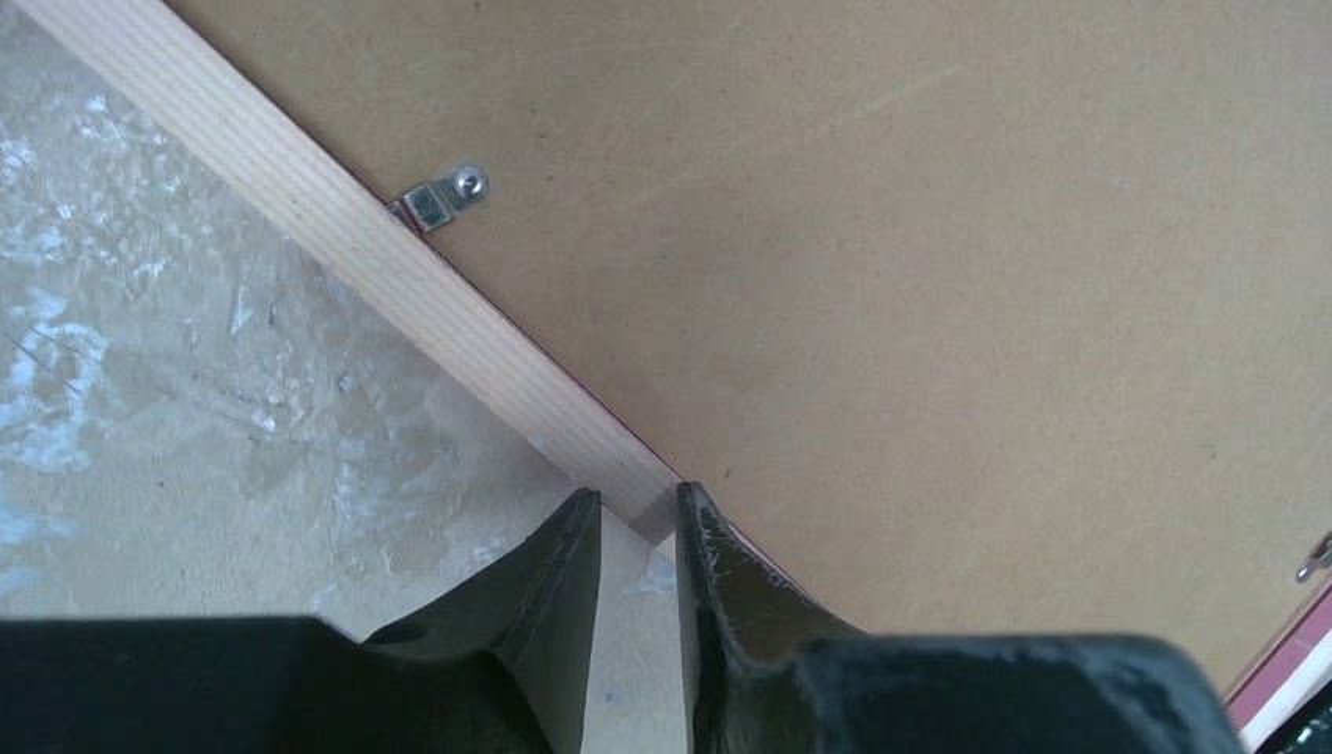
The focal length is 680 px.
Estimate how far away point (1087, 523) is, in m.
0.21
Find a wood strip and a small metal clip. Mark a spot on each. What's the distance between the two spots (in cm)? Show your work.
Wood strip: pixel (126, 35), depth ≈ 11.5 cm
Small metal clip: pixel (428, 208), depth ≈ 13.4 cm
Offset across the image ≈ 5.2 cm
Depth offset = 13.4 - 11.5 = 1.9 cm
Total distance = √(offset across the image² + depth offset²) = √(5.2² + 1.9²) = 5.5 cm
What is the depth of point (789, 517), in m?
0.18
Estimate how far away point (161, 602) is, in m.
0.14
